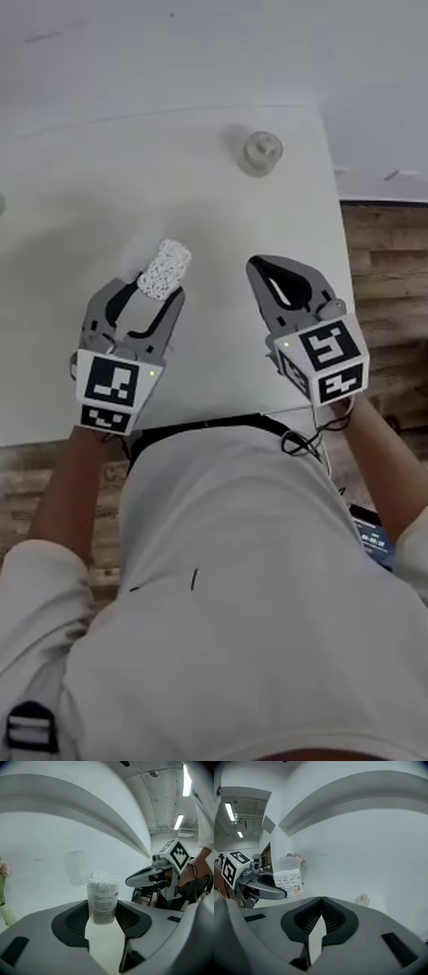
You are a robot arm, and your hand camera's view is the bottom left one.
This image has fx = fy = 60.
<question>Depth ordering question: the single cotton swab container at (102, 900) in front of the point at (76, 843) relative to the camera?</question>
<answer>Yes</answer>
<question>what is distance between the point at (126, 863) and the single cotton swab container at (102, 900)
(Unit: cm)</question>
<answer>About 101.7 centimetres</answer>
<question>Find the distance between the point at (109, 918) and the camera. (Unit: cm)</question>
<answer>About 7.7 centimetres</answer>
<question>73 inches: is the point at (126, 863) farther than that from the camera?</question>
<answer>No</answer>
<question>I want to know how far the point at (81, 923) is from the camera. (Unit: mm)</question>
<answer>About 62 millimetres</answer>
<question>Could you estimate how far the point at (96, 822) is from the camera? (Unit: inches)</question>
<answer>About 19.9 inches</answer>
